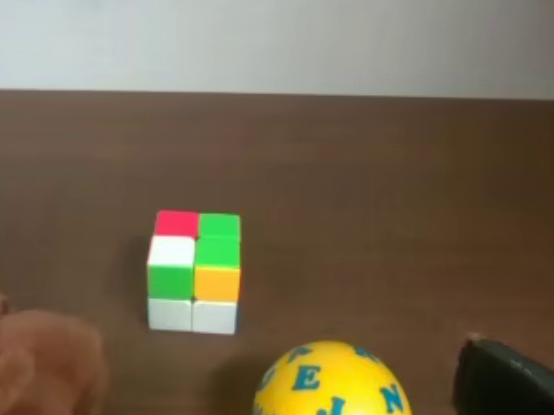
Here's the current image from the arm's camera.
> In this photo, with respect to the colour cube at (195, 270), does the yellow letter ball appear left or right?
right
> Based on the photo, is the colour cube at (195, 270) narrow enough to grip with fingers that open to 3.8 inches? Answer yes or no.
yes
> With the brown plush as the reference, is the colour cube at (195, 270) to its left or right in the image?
right
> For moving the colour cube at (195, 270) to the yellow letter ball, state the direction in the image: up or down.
down
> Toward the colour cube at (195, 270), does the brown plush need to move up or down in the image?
up
